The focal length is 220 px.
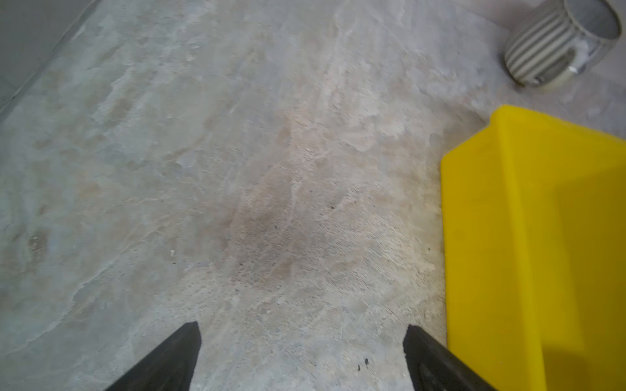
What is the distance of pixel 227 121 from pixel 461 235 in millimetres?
242

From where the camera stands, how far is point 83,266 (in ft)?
0.531

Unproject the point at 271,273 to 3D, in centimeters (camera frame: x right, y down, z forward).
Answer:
(-2.9, 5.7, 18.4)

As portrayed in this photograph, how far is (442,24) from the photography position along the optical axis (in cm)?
31.0

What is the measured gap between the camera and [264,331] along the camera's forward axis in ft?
0.567

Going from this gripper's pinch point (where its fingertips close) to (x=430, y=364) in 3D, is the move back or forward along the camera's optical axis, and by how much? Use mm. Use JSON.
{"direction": "back", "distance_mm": 19}

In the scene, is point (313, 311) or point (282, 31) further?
point (282, 31)

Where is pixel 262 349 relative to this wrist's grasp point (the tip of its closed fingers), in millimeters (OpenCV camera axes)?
(-34, 57, 74)

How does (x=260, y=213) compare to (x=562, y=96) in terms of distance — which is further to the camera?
(x=562, y=96)

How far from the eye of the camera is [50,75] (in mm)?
193

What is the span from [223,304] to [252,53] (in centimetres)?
23.5

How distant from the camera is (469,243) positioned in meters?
0.193

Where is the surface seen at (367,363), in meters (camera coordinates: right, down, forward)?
(0.051, 0.126, 0.181)

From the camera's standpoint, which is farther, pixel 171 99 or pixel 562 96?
pixel 562 96

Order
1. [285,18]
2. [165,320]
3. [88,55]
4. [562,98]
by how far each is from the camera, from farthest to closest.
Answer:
[562,98]
[285,18]
[88,55]
[165,320]

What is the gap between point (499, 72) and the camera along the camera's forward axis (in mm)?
307

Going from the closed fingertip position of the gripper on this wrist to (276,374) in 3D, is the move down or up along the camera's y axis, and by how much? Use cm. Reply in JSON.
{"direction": "down", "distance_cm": 7.3}

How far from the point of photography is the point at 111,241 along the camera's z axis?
169mm

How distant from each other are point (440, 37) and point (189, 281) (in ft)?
1.334

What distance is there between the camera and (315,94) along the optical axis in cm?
23.9

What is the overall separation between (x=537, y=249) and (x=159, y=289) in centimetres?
37.2

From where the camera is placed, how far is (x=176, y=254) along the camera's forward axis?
0.175m

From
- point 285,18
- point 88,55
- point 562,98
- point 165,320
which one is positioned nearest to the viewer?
point 165,320

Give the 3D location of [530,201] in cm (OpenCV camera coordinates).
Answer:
(26.1, 0.0, 25.4)

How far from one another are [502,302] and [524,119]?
0.146 m

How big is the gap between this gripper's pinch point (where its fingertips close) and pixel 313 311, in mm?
95

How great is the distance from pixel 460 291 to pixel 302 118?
0.212 meters
